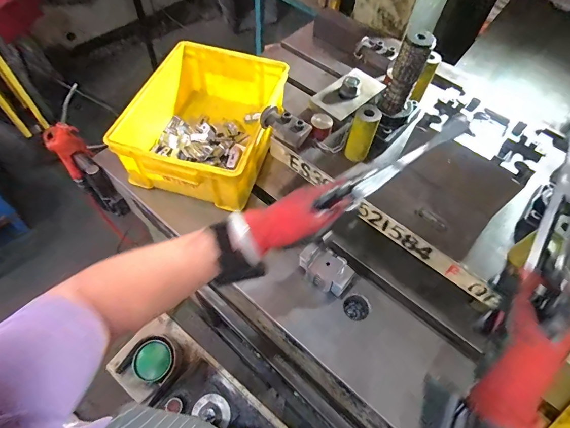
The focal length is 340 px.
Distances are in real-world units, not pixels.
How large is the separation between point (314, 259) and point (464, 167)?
0.28 metres

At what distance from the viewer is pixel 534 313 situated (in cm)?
31.6

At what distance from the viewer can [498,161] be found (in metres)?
0.50

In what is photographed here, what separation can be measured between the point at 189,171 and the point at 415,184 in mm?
383

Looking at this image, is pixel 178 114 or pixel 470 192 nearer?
pixel 470 192

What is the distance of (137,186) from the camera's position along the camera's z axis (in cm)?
71.7

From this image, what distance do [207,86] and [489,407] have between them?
0.83 m

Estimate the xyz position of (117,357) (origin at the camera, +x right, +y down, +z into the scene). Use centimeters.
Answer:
(-31.9, 27.3, 65.0)

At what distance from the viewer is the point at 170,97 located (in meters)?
0.76

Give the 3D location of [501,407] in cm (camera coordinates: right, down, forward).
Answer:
(19.3, 17.3, 30.5)

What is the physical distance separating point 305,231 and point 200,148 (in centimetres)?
40.8

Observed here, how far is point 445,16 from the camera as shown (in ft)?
5.32

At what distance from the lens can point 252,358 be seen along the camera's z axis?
1.33m

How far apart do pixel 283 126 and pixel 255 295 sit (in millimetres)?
310

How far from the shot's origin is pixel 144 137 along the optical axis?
27.93 inches

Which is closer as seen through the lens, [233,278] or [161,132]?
[233,278]

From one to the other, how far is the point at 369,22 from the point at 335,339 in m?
0.87

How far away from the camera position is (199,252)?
1.236ft

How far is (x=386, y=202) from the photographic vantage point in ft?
1.93

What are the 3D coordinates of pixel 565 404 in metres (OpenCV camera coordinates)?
(0.446, 0.303, 0.542)

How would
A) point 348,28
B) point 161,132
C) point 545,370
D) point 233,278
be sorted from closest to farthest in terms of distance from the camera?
point 545,370, point 233,278, point 161,132, point 348,28

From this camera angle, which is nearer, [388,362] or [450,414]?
[450,414]

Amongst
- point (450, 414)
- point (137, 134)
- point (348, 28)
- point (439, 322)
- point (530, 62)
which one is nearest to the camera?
point (450, 414)
